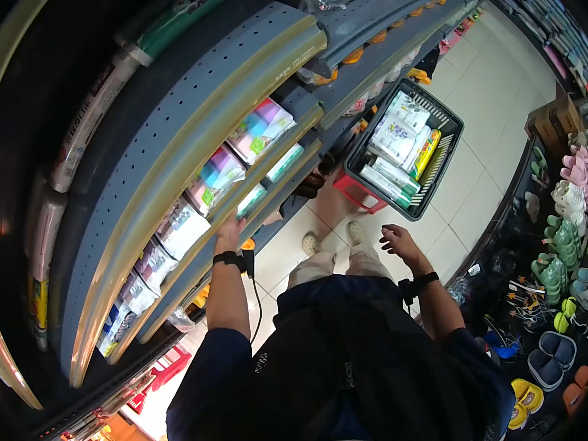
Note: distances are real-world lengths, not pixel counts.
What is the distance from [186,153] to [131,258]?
0.171 m

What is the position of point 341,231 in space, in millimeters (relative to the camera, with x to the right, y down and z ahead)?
(311, 70, 1449)

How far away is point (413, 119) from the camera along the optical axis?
70.7 centimetres

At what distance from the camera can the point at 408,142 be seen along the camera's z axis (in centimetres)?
72.8

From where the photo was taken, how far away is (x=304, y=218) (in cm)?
144.9

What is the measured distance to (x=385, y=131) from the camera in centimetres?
72.2

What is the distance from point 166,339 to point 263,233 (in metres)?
0.838

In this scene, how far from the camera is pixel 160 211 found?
24.3 cm

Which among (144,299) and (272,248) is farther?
(272,248)

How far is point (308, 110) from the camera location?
0.425m

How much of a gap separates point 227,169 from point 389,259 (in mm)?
1043

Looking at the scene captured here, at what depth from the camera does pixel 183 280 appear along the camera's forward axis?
682 mm

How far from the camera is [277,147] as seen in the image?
436mm

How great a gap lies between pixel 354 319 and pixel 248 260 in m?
0.305

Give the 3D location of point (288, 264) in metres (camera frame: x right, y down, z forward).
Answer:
(-0.035, 0.286, 1.465)

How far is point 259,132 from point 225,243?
28.3 centimetres

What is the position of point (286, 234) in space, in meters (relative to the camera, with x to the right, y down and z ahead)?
(-0.047, 0.093, 1.469)

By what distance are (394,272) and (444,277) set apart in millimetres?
757

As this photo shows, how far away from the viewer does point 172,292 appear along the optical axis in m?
0.695
